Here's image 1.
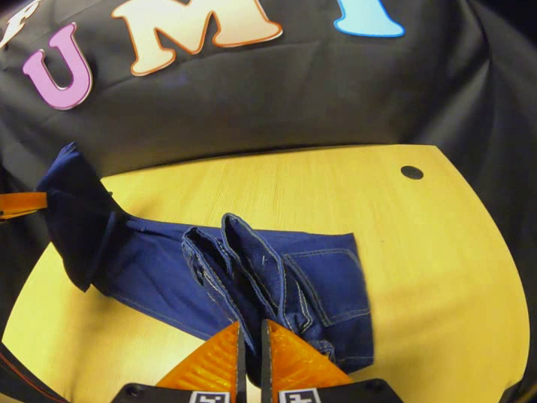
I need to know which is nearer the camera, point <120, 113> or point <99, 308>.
Point <99, 308> is closer.
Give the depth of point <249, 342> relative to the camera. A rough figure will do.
Point <249, 342> sits about 10 centimeters away.
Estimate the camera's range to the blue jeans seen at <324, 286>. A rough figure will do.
The blue jeans seen at <324, 286> sits about 30 centimeters away.
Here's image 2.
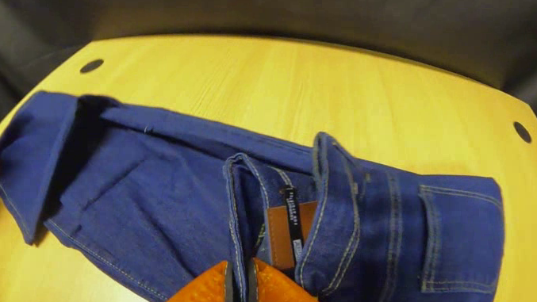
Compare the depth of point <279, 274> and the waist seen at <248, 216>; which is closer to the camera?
I'd say point <279, 274>.
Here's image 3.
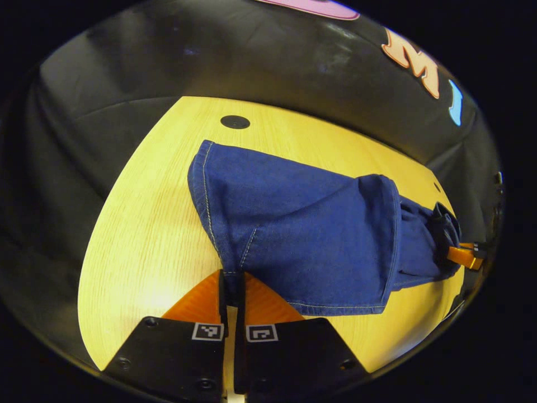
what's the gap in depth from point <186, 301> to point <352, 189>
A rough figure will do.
It's 17 centimeters farther away.
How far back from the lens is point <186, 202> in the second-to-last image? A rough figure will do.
Approximately 21 centimeters.
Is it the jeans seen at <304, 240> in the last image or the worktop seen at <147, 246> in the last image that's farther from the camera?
The jeans is further.
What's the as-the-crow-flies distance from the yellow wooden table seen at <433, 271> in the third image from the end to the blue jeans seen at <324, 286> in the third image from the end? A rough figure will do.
About 19 centimeters.
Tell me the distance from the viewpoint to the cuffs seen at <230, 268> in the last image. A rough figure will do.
Depth: 14 centimeters.
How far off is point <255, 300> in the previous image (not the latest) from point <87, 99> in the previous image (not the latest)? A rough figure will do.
They're about 27 centimeters apart.
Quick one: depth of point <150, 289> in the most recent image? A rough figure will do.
It's roughly 12 centimeters from the lens.
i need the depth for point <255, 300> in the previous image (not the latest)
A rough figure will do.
The camera is 9 centimeters from point <255, 300> in the previous image (not the latest).
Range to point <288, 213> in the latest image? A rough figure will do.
Estimated at 20 centimeters.
